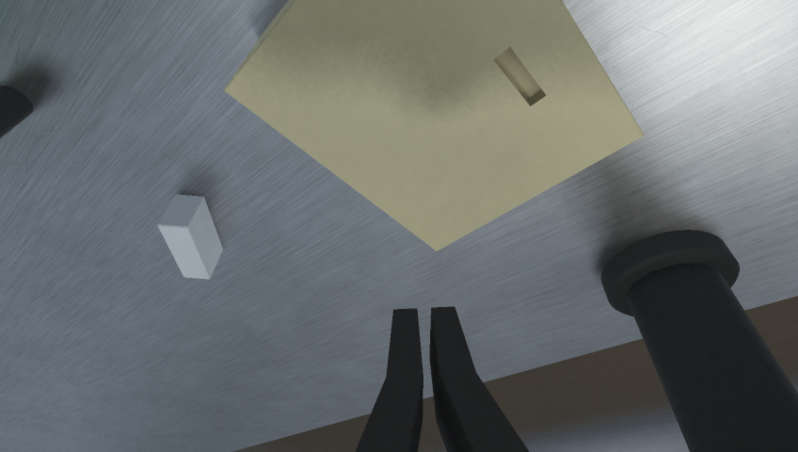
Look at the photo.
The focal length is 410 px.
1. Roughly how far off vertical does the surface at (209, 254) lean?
about 0°
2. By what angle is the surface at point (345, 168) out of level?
about 0°
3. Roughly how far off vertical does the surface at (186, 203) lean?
about 0°
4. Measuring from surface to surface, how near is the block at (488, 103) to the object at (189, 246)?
about 12.2cm
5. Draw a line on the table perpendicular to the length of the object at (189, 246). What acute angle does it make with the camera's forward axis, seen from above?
about 86°
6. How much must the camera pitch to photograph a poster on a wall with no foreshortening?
about 44°
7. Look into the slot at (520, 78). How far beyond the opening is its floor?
about 0.6cm
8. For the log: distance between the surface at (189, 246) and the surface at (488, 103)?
about 21.9cm
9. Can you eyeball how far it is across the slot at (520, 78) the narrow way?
about 0.7cm
